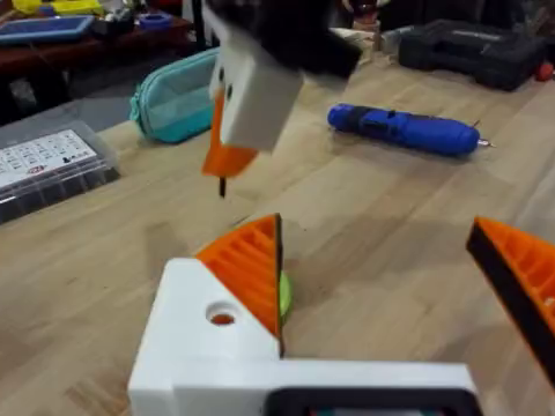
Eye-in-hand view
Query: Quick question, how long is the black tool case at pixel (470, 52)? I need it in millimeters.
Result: Roughly 260 mm.
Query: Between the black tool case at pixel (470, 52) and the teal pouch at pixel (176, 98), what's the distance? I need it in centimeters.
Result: About 54.1 cm, straight-line.
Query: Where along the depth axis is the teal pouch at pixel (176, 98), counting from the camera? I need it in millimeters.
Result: Looks like 598 mm.
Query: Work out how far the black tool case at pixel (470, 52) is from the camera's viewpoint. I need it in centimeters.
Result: That's 77.0 cm.
